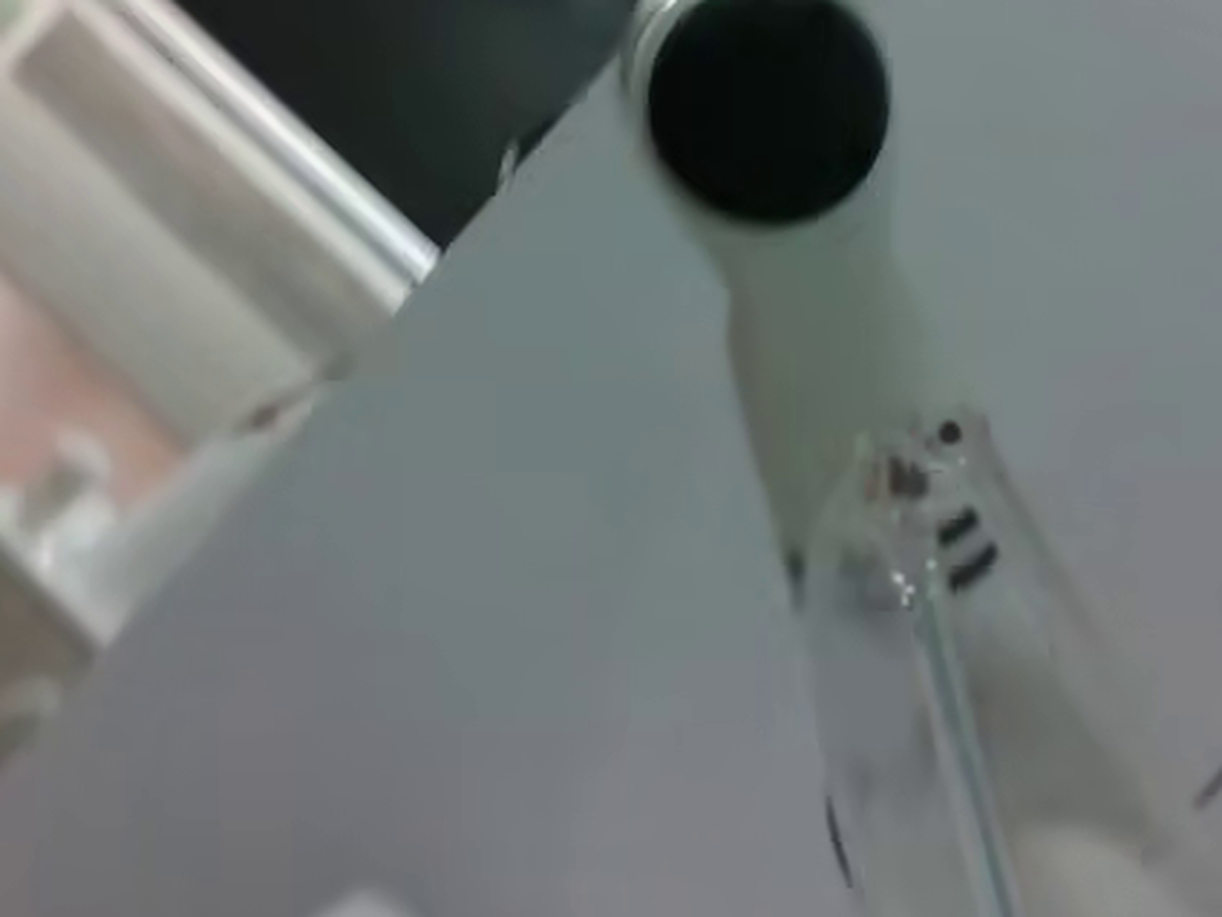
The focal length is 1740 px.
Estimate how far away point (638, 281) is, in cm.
75.3
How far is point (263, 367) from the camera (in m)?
4.048
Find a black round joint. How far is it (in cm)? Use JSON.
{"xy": [762, 102], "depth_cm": 37.5}
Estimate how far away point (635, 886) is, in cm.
71.9
